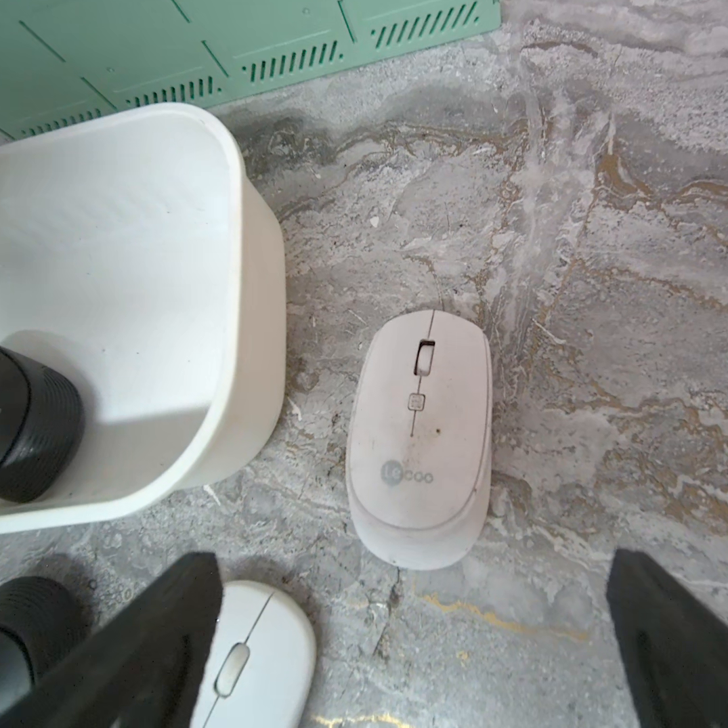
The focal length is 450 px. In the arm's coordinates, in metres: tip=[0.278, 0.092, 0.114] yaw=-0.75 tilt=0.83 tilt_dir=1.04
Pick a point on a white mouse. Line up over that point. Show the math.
White mouse: at (418, 472)
Spot straight below the gripper: (472, 536)
Gap right in the picture ≈ -0.018 m
Gap up in the picture ≈ 0.022 m
Picture right, in the arm's axes = (cos(yaw), sin(yaw)) = (cos(-0.75), sin(-0.75)) = (0.732, -0.682)
Picture up, in the arm's axes = (-sin(yaw), cos(yaw)) = (0.682, 0.732)
Move = gap right · picture right + gap up · picture up = -0.018 · (0.732, -0.682) + 0.022 · (0.682, 0.732) = (0.002, 0.028) m
Target = tip + move = (0.278, 0.092) + (0.002, 0.028) = (0.280, 0.120) m
Distance to move = √(0.002² + 0.028²) = 0.028 m
Already lined up (within 0.02 m)? 0.028 ≥ 0.02, so no
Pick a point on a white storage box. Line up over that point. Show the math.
White storage box: at (89, 246)
Spot straight below the gripper: (472, 536)
Gap right in the picture ≈ -0.233 m
Gap up in the picture ≈ 0.148 m
Picture right, in the arm's axes = (cos(yaw), sin(yaw)) = (cos(-0.75), sin(-0.75)) = (0.732, -0.682)
Picture up, in the arm's axes = (-sin(yaw), cos(yaw)) = (0.682, 0.732)
Move = gap right · picture right + gap up · picture up = -0.233 · (0.732, -0.682) + 0.148 · (0.682, 0.732) = (-0.070, 0.267) m
Target = tip + move = (0.278, 0.092) + (-0.070, 0.267) = (0.208, 0.359) m
Distance to move = √((-0.070)² + 0.267²) = 0.276 m
Already lined up (within 0.02 m)? 0.276 ≥ 0.02, so no
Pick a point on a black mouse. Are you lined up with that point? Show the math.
Black mouse: at (21, 630)
Spot straight below the gripper: (472, 536)
Gap right in the picture ≈ -0.193 m
Gap up in the picture ≈ -0.038 m
Picture right, in the arm's axes = (cos(yaw), sin(yaw)) = (cos(-0.75), sin(-0.75)) = (0.732, -0.682)
Picture up, in the arm's axes = (-sin(yaw), cos(yaw)) = (0.682, 0.732)
Move = gap right · picture right + gap up · picture up = -0.193 · (0.732, -0.682) + (-0.038) · (0.682, 0.732) = (-0.167, 0.104) m
Target = tip + move = (0.278, 0.092) + (-0.167, 0.104) = (0.111, 0.196) m
Distance to move = √((-0.167)² + 0.104²) = 0.197 m
Lined up (within 0.02 m)? 0.197 ≥ 0.02, so no
